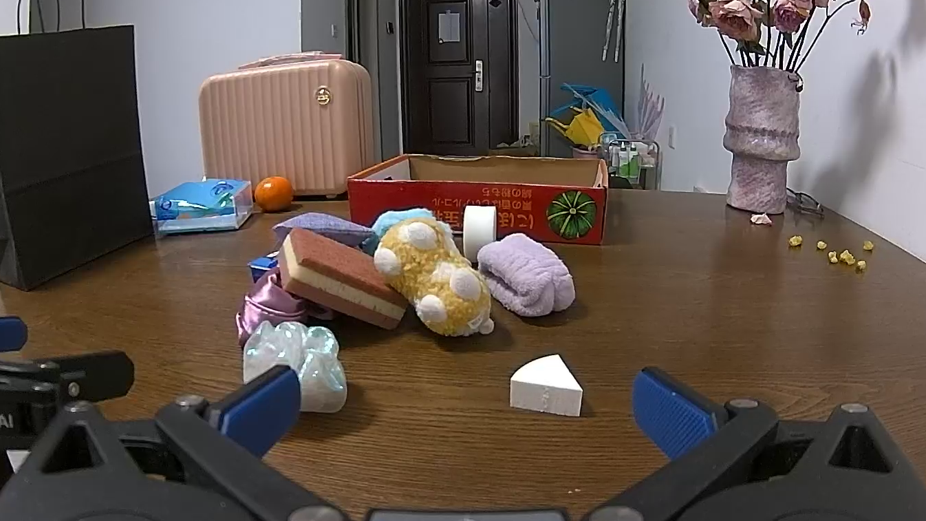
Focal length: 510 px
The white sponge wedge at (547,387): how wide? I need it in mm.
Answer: 43 mm
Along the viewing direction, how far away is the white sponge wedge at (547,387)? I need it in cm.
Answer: 29.3 cm
